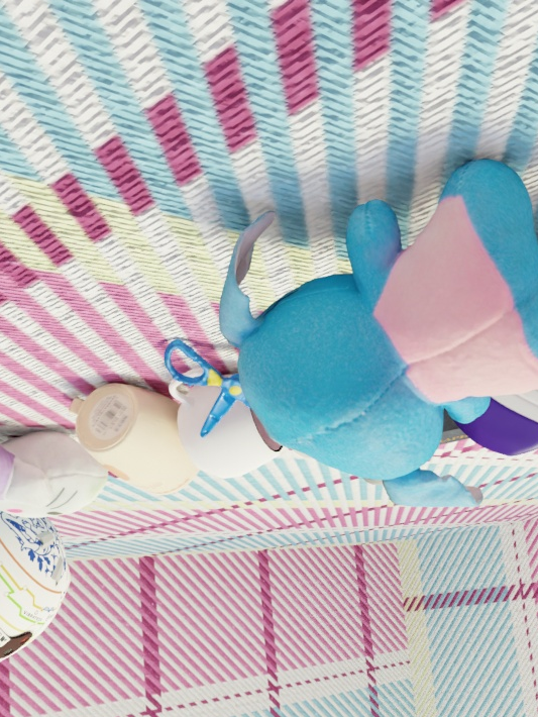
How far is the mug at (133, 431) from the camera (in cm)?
83.1
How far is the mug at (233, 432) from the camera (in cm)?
79.7
